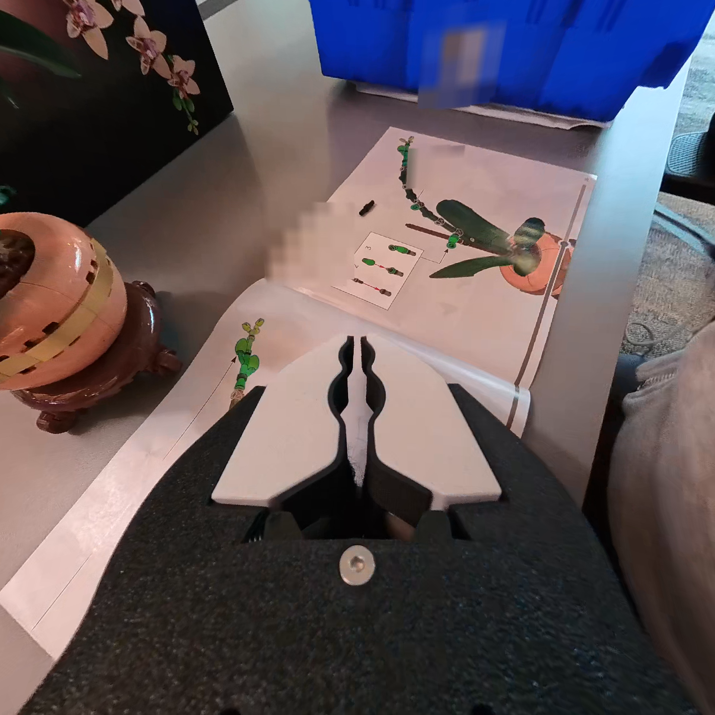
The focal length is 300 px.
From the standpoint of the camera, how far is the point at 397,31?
24.7 centimetres

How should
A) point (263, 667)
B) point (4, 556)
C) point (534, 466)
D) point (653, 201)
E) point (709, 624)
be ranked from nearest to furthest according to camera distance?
point (263, 667), point (534, 466), point (709, 624), point (4, 556), point (653, 201)

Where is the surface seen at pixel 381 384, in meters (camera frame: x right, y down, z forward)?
(0.008, 0.009, 0.096)

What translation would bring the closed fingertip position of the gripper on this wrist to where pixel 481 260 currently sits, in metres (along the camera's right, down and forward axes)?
(0.083, -0.056, 0.057)

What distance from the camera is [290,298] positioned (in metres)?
0.195

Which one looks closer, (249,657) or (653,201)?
(249,657)

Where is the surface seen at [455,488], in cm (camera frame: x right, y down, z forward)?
(2.1, 2.8, 6.5)

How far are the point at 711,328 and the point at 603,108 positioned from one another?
198mm

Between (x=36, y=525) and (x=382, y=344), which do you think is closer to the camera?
(x=382, y=344)

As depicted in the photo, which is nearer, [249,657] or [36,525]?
[249,657]

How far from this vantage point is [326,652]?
0.041 metres

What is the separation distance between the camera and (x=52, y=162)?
205mm

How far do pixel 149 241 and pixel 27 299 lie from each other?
13.6 centimetres

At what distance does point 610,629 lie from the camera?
0.046m

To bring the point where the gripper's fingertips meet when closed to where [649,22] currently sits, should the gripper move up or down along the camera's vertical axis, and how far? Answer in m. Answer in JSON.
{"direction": "up", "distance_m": 0.207}

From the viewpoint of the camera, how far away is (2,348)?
0.108 metres

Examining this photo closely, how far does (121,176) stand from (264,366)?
21.5 centimetres

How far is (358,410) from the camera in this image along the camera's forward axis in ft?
0.523

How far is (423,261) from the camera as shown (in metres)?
0.204

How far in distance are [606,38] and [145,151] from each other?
354mm

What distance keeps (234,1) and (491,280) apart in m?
0.585

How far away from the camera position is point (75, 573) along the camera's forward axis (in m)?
0.134

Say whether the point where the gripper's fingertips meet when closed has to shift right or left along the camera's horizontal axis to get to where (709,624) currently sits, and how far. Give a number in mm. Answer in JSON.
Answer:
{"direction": "right", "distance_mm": 130}

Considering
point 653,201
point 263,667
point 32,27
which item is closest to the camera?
point 263,667

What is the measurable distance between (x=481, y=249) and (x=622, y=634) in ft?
0.665

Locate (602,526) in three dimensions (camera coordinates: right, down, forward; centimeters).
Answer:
(15.2, 10.5, 18.6)

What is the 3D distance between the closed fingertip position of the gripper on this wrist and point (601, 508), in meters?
0.188
